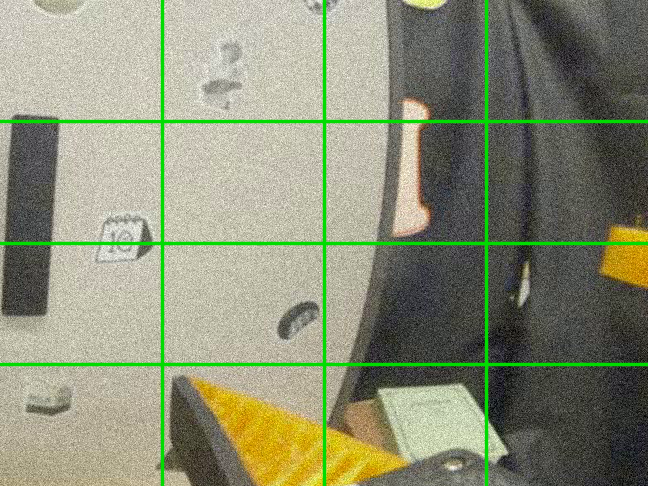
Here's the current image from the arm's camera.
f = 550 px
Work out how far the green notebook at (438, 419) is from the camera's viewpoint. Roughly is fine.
0.97m
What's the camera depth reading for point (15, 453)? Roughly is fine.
0.46m
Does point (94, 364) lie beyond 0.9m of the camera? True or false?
false
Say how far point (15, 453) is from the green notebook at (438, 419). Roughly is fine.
0.75m
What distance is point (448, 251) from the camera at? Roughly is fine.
1.20m
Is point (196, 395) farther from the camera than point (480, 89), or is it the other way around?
point (480, 89)
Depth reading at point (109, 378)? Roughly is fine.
0.48m
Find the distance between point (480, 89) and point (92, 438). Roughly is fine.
1.05m
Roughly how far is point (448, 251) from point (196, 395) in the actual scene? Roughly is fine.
1.10m
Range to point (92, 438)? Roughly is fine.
0.50m
